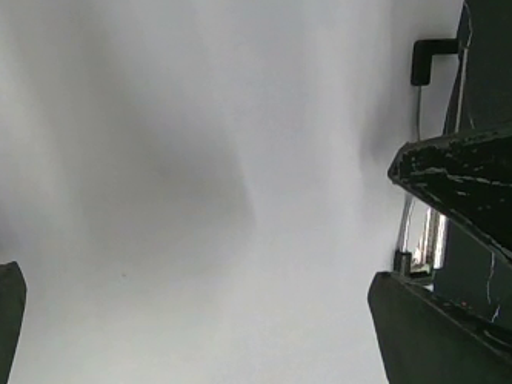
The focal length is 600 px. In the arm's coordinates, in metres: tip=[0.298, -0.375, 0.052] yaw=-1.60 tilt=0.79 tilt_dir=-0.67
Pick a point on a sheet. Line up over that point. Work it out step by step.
Sheet: at (94, 60)
Spot straight below the gripper: (139, 246)
Offset right in the image ≈ -0.014 m
Offset up in the image ≈ 0.054 m
Image right, in the arm's axes = (cos(yaw), sin(yaw)) = (cos(-1.60), sin(-1.60)) = (-0.029, -1.000)
Image up, in the arm's axes = (-sin(yaw), cos(yaw)) = (1.000, -0.029)
Move = offset right × image right + offset up × image up = -0.014 × (-0.029, -1.000) + 0.054 × (1.000, -0.029) = (0.054, 0.012) m
Target = tip + move = (0.298, -0.375) + (0.054, 0.012) = (0.352, -0.363) m
Length of the move = √(0.054² + 0.012²) = 0.055 m
Already lined up (within 0.02 m)? 0.055 ≥ 0.02, so no
